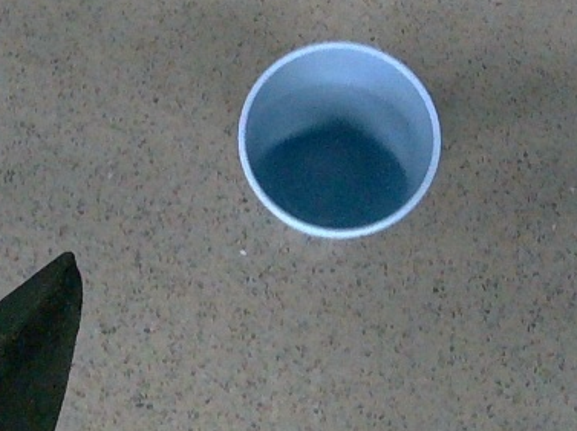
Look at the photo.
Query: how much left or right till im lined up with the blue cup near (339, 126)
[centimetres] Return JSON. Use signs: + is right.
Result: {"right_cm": 2.7}
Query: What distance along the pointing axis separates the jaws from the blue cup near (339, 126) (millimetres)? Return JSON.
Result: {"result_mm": 206}
